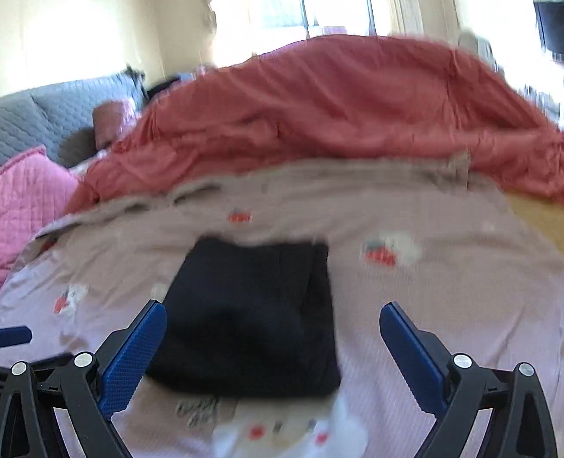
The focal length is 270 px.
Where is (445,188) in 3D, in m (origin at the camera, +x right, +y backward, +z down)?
(0.383, -0.532, -0.095)

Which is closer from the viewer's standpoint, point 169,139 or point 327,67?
point 327,67

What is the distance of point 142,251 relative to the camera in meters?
0.477

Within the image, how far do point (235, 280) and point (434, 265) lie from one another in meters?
0.274

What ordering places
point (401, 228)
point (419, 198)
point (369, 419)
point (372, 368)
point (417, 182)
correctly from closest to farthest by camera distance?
1. point (369, 419)
2. point (372, 368)
3. point (401, 228)
4. point (419, 198)
5. point (417, 182)

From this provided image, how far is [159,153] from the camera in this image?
0.674 m

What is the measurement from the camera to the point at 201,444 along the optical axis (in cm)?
17.4

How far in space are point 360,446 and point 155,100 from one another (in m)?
0.939

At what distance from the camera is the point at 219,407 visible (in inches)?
8.30

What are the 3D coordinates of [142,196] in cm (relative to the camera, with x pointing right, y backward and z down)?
(-37.3, -63.8, -8.7)

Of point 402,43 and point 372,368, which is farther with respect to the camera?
point 402,43

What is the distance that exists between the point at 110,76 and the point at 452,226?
2.026 metres

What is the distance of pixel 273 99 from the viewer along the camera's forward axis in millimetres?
647

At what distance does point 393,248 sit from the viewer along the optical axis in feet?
1.249

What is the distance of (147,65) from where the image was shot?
6.651 ft

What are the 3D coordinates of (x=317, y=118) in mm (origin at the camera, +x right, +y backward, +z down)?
(96, -651, -291)

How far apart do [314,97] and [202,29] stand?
2.513 m

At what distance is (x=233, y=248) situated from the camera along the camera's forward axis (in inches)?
14.30

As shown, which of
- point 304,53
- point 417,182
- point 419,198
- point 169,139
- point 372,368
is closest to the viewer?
point 372,368

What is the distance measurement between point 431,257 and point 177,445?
39.6 centimetres

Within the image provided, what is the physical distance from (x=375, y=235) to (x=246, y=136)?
430 mm

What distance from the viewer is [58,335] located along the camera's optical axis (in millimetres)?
290

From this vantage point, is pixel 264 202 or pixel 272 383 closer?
pixel 272 383
